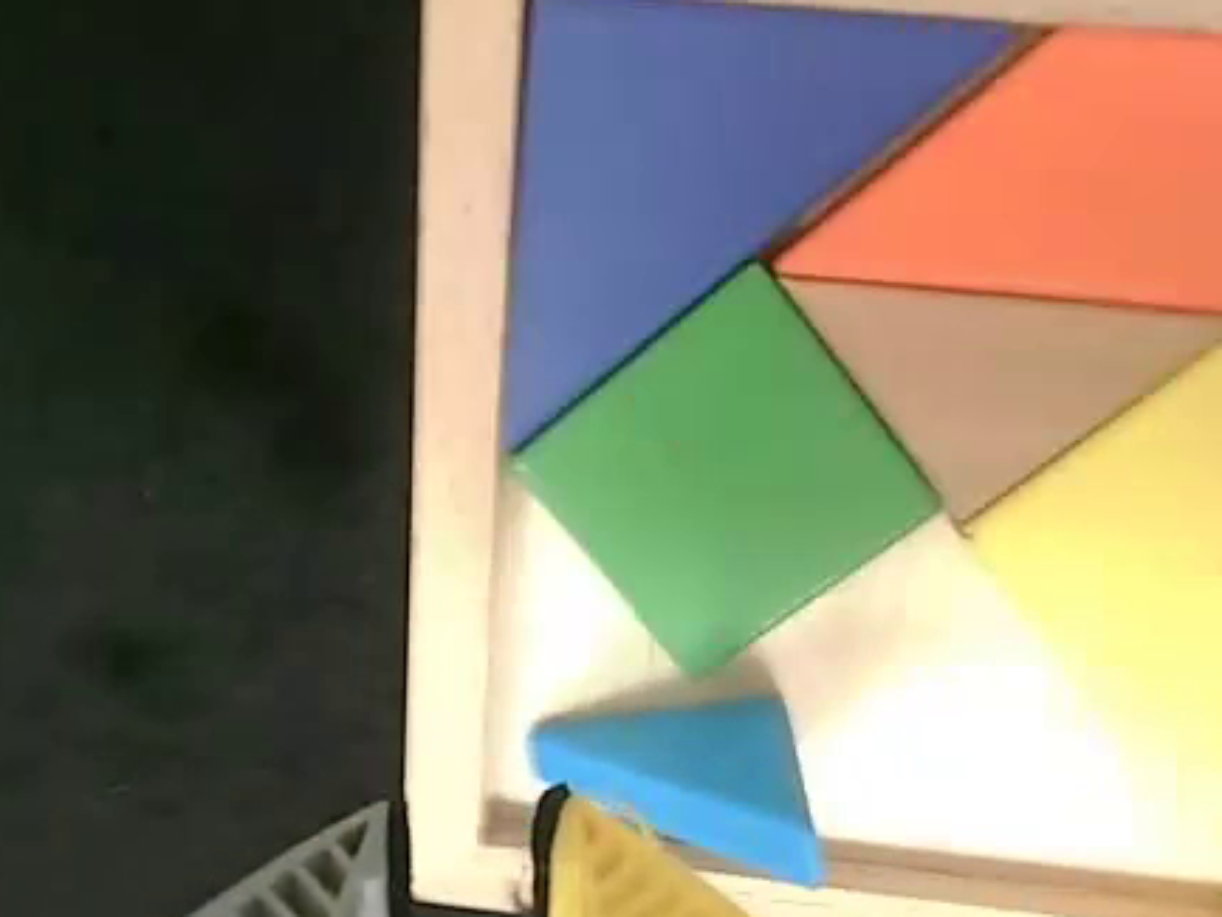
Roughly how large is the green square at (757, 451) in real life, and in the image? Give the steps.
True span ≈ 3.5 cm
Edges: (605, 568), (850, 381)
Span in the image = √((850 − 605)² + (568 − 381)²) = 308 px
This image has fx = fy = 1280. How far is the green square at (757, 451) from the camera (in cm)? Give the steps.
Distance = focal length × true span ÷ span in the image = 1280 × 3.5 ÷ 308 = 14.5 cm
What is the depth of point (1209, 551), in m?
0.15
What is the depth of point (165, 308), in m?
0.15
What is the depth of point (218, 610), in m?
0.17
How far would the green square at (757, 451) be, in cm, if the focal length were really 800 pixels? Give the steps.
Distance = focal length × true span ÷ span in the image = 800 × 3.5 ÷ 308 = 9.1 cm
